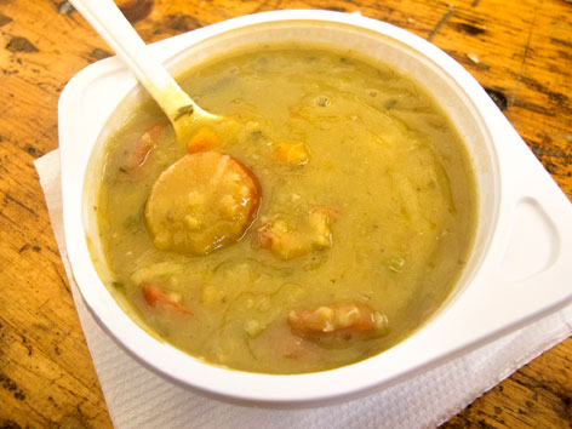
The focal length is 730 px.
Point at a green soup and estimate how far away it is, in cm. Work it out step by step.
Position in the image: (308, 212)
Opposite edges: (108, 259), (472, 169)
Size in pixels = sqrt((472 - 108)^2 + (259 - 169)^2) = 375 px
True size ≈ 11.3 cm
Distance = focal length * true size / size in pixels = 730 * 11.3 / 375 = 22.0 cm
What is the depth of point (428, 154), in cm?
23.4
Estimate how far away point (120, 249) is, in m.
0.221
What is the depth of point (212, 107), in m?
0.253
